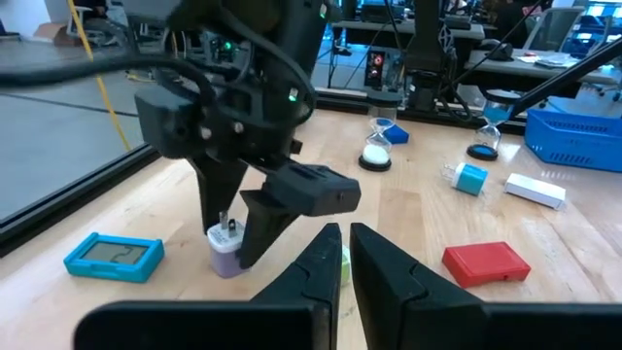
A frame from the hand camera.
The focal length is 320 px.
Question: If I poke the hourglass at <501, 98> on its left side, will it slide toward the centre of the photo?
Answer: no

Question: For a grab at the centre of this view, which way should the robot correct to get the red block at <480, 263>, left or right?
Answer: right

Question: Dragging the hourglass to the right in the image: toward the centre or away from the centre?
Answer: away from the centre

Question: A rangefinder aimed at the red block at <480, 263> accidentally measured the hourglass instead. Is the resulting reading for the red block at <480, 263> too high or too low?
Answer: too high

